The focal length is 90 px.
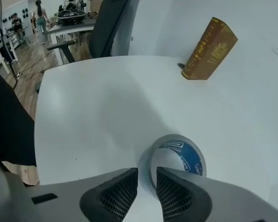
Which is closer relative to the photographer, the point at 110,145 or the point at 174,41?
the point at 110,145

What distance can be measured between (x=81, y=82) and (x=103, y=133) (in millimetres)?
149

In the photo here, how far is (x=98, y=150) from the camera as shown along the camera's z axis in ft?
0.444

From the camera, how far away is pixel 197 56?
0.252 metres

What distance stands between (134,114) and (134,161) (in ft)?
0.291

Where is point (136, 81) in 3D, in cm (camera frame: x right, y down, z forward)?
(-0.7, -8.1, 25.0)

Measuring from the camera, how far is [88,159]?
12.5cm

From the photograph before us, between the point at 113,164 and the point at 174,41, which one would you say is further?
the point at 174,41

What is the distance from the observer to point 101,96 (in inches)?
7.81

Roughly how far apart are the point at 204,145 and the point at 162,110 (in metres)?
0.126

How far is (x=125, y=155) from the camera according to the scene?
14.1 centimetres

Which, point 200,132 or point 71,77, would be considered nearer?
point 200,132

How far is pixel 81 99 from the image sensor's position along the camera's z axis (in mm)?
185

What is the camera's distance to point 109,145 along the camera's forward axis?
0.471 ft

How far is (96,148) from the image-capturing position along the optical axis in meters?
0.137

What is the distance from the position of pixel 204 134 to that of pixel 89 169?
245mm

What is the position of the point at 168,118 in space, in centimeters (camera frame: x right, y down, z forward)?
(6.3, 1.5, 19.9)
